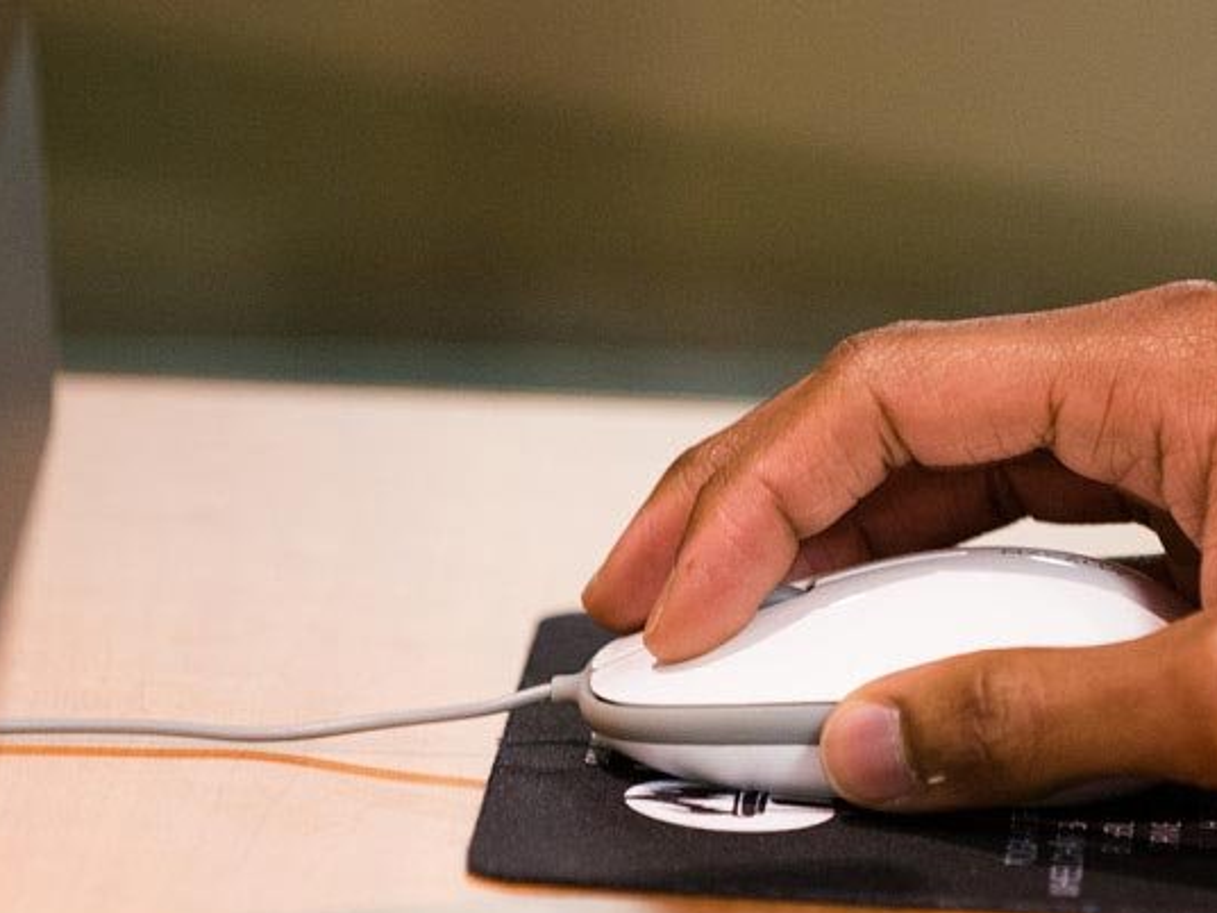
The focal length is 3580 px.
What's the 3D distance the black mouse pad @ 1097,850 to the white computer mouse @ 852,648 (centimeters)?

Between the black mouse pad @ 1097,850 and the white computer mouse @ 852,648, the distance is 5.2cm.

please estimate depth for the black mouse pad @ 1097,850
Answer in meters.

The estimated depth of the black mouse pad @ 1097,850 from the camera is 0.585m.

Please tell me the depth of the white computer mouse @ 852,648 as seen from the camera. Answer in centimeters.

Along the camera's viewing axis, the white computer mouse @ 852,648 is 58.5cm out.

